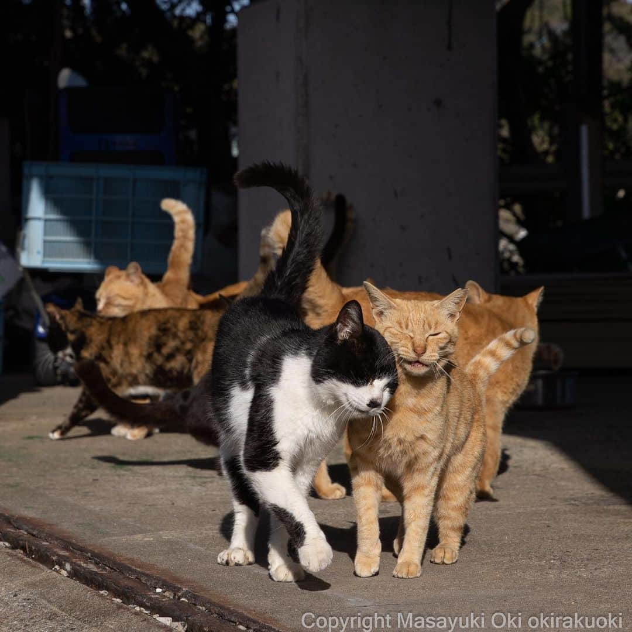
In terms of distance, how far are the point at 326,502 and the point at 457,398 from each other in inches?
41.2

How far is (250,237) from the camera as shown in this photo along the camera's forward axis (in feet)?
22.6

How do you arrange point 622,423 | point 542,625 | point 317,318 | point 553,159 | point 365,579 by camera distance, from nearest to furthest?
point 542,625
point 365,579
point 317,318
point 622,423
point 553,159

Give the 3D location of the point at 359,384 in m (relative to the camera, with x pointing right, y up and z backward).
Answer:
(0.13, -0.20, -2.91)

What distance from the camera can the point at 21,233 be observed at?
26.3 feet

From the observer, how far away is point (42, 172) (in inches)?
313

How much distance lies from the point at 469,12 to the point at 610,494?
368cm

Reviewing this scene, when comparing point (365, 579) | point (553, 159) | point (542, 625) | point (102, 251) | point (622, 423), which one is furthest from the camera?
point (553, 159)

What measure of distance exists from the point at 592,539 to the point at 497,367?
72cm

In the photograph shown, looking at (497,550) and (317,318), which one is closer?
(497,550)

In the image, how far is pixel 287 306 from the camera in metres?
3.56

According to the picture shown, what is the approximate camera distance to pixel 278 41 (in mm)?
6695

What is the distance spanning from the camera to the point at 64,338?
6.15 metres

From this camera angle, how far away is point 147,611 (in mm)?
2750

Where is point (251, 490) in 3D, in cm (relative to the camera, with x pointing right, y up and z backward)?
(-21, -58, -329)

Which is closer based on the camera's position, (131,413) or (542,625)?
(542,625)

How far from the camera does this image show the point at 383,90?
21.4 ft

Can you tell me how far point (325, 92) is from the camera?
6539 mm

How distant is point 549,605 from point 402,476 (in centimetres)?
68

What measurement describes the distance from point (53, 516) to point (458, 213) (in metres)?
3.75

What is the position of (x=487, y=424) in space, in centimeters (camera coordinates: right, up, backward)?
(75, -48, -438)

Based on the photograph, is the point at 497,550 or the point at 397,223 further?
the point at 397,223

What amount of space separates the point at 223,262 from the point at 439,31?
3.78 m
